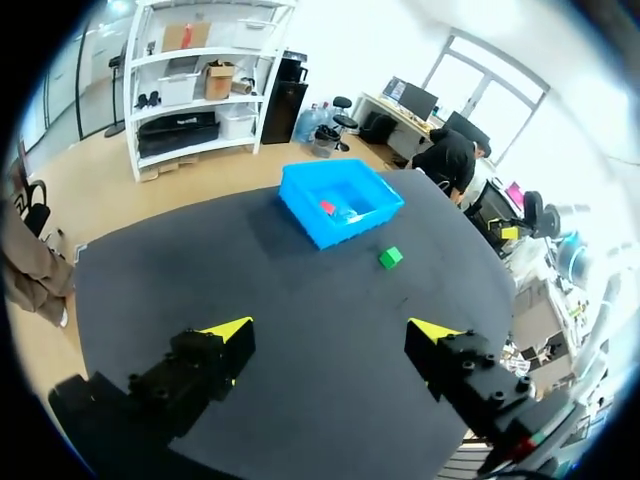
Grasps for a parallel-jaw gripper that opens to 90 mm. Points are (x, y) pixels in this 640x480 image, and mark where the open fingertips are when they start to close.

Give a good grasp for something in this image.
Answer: [[373, 252], [397, 273]]

